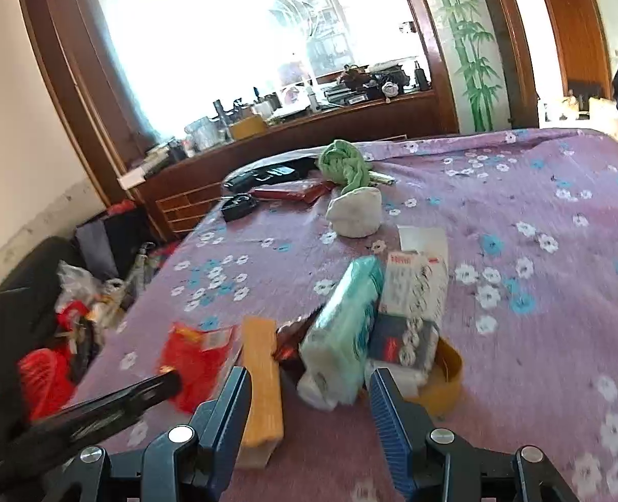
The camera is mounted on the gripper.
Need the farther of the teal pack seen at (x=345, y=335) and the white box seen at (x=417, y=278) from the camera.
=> Farther: the white box
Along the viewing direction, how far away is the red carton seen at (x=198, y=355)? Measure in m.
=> That's 0.236 m.
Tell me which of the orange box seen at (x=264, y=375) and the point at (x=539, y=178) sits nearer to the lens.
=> The orange box seen at (x=264, y=375) is nearer the lens.
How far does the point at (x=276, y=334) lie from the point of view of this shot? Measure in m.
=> 0.222 m.
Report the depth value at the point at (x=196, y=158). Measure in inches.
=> It's roughly 38.8 in from the lens.
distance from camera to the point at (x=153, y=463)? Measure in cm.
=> The camera is 5.5 cm from the point at (x=153, y=463).
